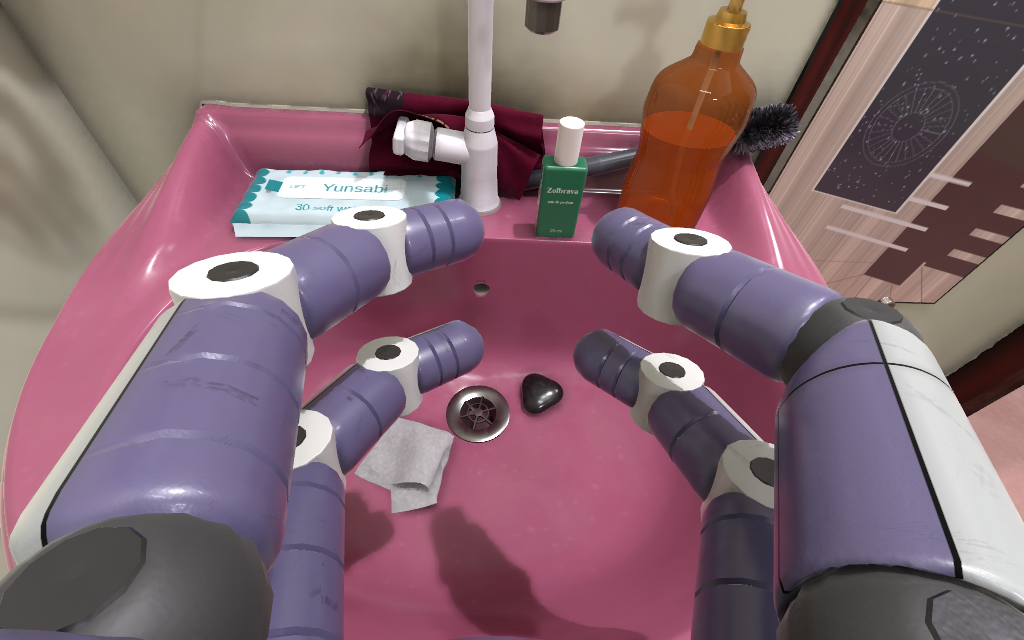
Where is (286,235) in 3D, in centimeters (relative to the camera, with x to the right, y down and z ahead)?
(-17.8, -6.7, 35.1)

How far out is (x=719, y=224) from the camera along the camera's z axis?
396 mm

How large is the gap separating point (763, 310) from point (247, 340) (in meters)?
0.123

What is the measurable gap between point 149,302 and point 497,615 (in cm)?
31.7

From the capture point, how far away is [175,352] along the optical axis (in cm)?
8.1

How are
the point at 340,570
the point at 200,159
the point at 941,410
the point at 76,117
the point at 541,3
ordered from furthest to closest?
1. the point at 76,117
2. the point at 200,159
3. the point at 541,3
4. the point at 340,570
5. the point at 941,410

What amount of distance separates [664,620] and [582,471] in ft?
0.613

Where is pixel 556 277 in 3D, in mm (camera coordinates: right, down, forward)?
(40, -38, 402)

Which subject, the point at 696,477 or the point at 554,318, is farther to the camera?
the point at 554,318

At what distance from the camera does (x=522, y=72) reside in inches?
14.55

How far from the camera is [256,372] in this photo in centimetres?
8.3

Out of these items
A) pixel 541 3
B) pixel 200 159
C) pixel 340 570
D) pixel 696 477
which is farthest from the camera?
pixel 200 159

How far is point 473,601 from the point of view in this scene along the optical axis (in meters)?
0.314

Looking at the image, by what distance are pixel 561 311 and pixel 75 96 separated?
459 mm

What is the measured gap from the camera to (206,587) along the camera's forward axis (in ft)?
0.168

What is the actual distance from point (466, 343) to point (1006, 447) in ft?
6.017

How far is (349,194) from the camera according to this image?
1.206ft

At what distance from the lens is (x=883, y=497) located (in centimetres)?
6.0

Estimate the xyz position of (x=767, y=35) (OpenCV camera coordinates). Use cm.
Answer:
(20.3, -22.6, 35.3)

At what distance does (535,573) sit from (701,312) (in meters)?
0.285

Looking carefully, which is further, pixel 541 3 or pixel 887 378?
pixel 541 3

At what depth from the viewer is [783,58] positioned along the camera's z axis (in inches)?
14.42

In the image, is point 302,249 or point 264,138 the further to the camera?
point 264,138
